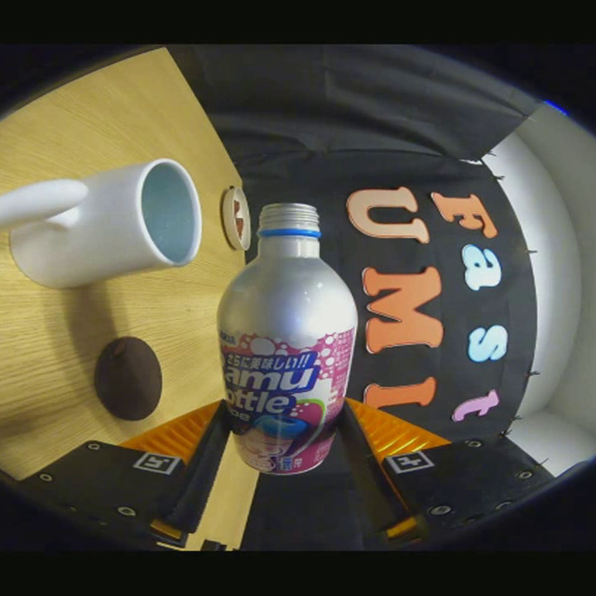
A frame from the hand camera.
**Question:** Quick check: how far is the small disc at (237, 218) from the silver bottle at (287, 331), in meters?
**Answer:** 0.593 meters.

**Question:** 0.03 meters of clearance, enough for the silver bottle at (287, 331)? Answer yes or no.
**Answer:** No.

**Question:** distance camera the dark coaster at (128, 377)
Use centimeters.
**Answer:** 22.1 centimeters.

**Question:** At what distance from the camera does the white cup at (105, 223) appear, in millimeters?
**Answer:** 102 millimeters.

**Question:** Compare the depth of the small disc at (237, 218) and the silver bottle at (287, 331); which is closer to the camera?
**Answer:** The silver bottle.

